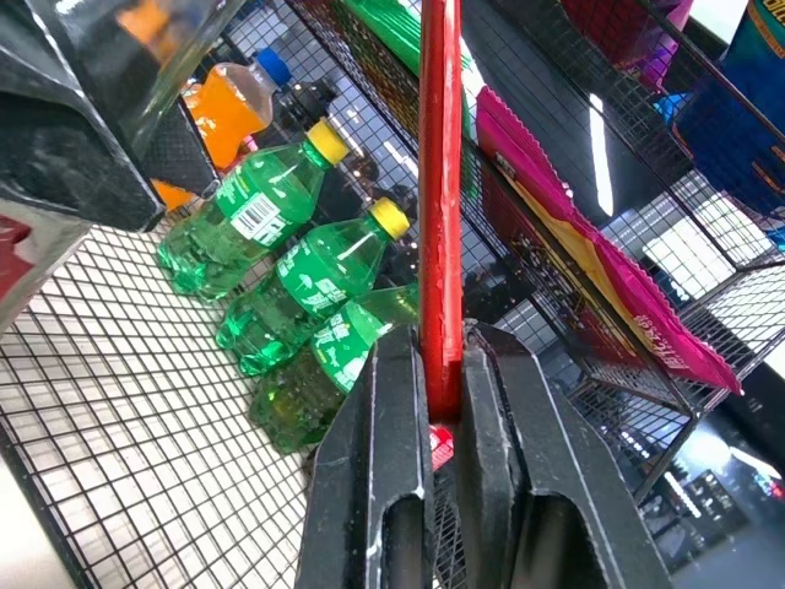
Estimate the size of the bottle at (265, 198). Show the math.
Real span ≈ 16.1 cm
Edges: (175, 283), (336, 133)
Span in pixels = √((336 − 175)² + (283 − 133)²) = 220 px
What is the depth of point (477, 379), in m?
0.076
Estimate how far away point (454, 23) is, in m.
0.088
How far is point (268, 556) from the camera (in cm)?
24.4
